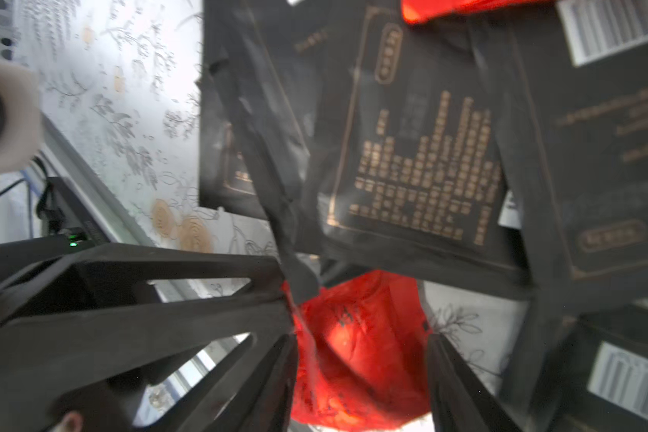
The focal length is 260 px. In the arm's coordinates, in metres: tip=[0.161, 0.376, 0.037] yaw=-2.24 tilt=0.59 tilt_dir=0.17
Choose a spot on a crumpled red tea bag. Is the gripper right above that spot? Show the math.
Crumpled red tea bag: at (355, 354)
Going straight down, the gripper lands at: (372, 337)
Error right in the picture ≈ -0.007 m
Error up in the picture ≈ -0.008 m
Picture right, in the arm's axes = (cos(yaw), sin(yaw)) = (cos(-2.24), sin(-2.24)) = (-0.620, -0.784)
Picture up, in the arm's axes = (-sin(yaw), cos(yaw)) = (0.784, -0.620)
Move = error right × picture right + error up × picture up = -0.007 × (-0.620, -0.784) + (-0.008) × (0.784, -0.620) = (-0.002, 0.010) m
New position = tip + move = (0.161, 0.376) + (-0.002, 0.010) = (0.159, 0.386) m
Length of the move = √((-0.002)² + 0.010²) = 0.010 m
Lined up (within 0.02 m)? 0.010 < 0.02, so yes
